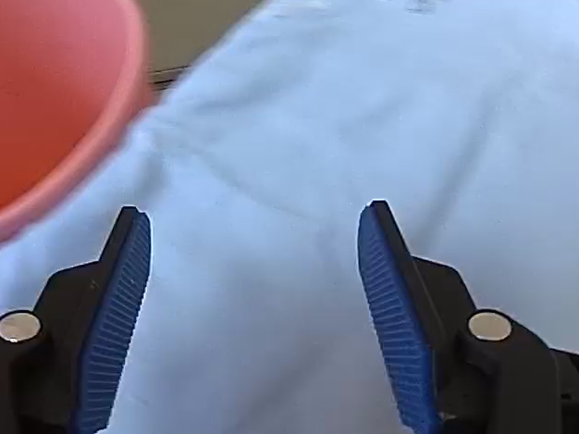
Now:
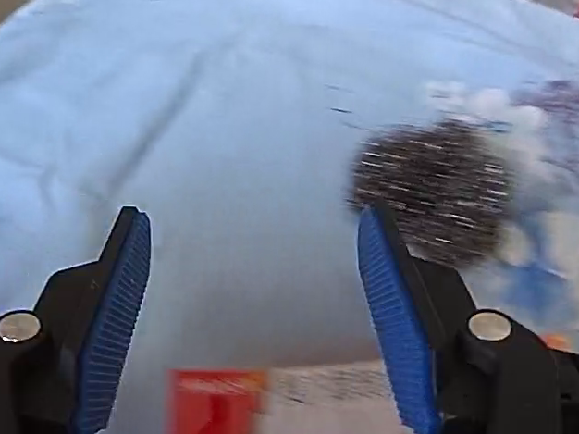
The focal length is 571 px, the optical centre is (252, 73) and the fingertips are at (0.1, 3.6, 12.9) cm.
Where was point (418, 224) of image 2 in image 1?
out of view
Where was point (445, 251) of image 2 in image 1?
out of view
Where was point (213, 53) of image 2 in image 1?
[501, 89]
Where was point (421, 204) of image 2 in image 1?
out of view
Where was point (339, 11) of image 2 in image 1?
out of view
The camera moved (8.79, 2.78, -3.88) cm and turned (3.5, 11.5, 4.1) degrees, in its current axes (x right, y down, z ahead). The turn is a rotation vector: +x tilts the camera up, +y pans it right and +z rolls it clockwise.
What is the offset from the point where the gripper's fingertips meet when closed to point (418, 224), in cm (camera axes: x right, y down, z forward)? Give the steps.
Match in image 1: out of view, so can't triangulate
Depth ≈ 19.9 cm
Right of the camera ≈ 6.1 cm
Down from the camera ≈ 5.5 cm
From the fingertips = (right, down, depth) - fingertips = (6.1, 5.5, 19.9) - (0.1, 3.6, 12.9) = (6.0, 1.9, 7.0) cm
Between the fingers? no
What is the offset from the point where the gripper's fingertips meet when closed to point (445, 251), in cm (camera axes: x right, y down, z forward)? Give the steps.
Match in image 1: out of view, so can't triangulate
Depth ≈ 19.3 cm
Right of the camera ≈ 7.1 cm
Down from the camera ≈ 6.5 cm
From the fingertips = (right, down, depth) - fingertips = (7.1, 6.5, 19.3) - (0.1, 3.6, 12.9) = (7.0, 2.9, 6.4) cm
Between the fingers? no
